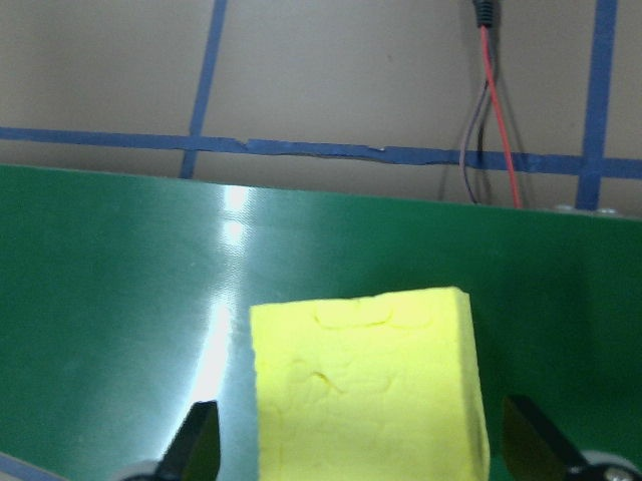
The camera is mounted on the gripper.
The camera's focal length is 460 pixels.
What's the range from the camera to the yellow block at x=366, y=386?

In this image, the depth of the yellow block at x=366, y=386 is roughly 139 mm.

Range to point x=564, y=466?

Point x=564, y=466 has a depth from the camera of 104 mm.

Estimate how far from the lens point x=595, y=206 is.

From where the picture was taken, point x=595, y=206 is about 227 mm away.

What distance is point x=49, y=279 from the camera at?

The distance from the camera to point x=49, y=279 comes out to 242 mm.

